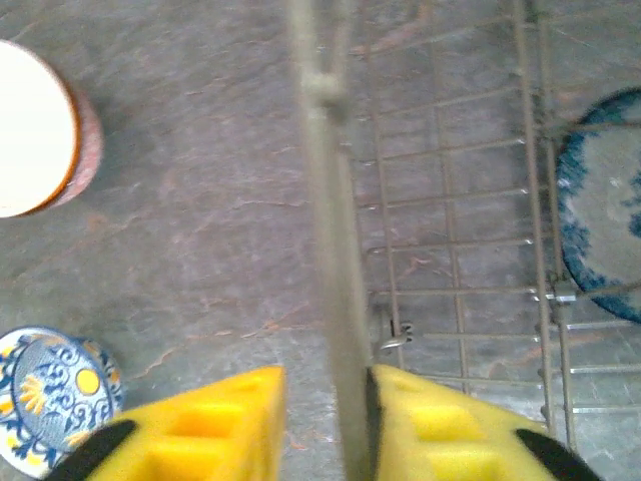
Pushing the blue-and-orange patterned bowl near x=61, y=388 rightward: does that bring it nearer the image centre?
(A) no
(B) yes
B
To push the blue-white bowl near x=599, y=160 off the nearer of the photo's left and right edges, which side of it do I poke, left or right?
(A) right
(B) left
B
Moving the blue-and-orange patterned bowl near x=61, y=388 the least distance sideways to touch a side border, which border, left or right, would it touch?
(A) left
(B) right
A
